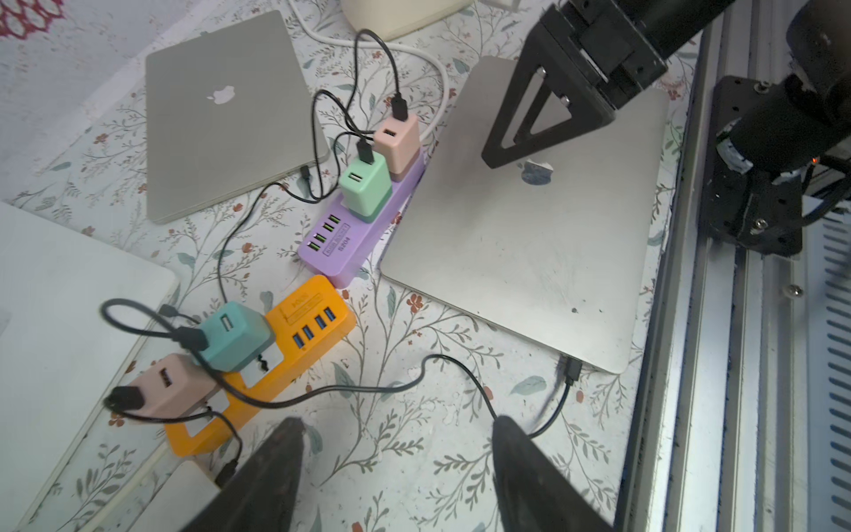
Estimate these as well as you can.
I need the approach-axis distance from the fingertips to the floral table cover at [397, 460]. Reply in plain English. It's 7.6 cm.
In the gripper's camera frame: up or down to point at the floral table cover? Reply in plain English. Shift down, then it points at the floral table cover.
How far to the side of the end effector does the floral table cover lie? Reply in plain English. Maybe 0.7 cm left.
